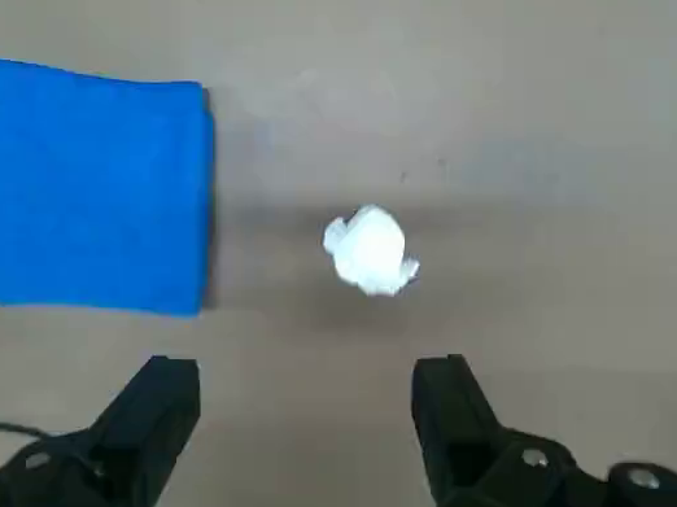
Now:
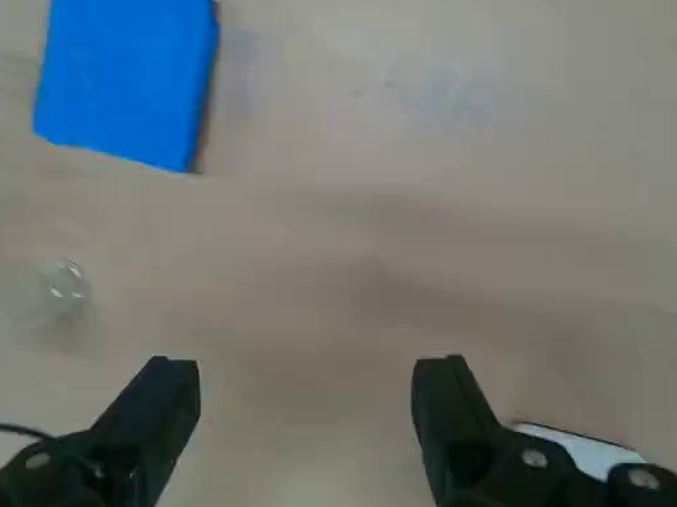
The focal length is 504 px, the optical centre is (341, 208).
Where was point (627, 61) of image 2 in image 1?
out of view
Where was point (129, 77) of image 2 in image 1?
[102, 202]
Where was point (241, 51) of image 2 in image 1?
[245, 145]
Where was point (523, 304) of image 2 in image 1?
[628, 388]
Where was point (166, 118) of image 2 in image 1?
[163, 248]
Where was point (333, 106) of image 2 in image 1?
[372, 196]
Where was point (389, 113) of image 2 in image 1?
[442, 194]
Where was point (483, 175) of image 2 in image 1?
[561, 249]
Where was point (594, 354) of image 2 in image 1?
out of view
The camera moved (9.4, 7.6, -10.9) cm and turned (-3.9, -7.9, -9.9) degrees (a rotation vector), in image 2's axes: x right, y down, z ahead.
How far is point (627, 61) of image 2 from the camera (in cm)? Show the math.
In image 1: out of view, so can't triangulate
Estimated depth ≈ 46.8 cm
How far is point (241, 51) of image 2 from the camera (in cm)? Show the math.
In image 1: (245, 145)
Lens distortion: small
With the camera's turn undone = (245, 145) rotated by (3.9, 7.9, 9.9) degrees = (330, 102)
Parallax in x = 330 - 241 = 89 px
Pixels from centre = 330 - 341 = -11 px
Depth = (focal length × move right - pixels from centre × move ahead) / parallax = (504 × 9.4 - (-11) × (-10.9)) / 89 = (4737.6 - 119.9) / 89 = 4617.7 / 89 = 51.9 cm
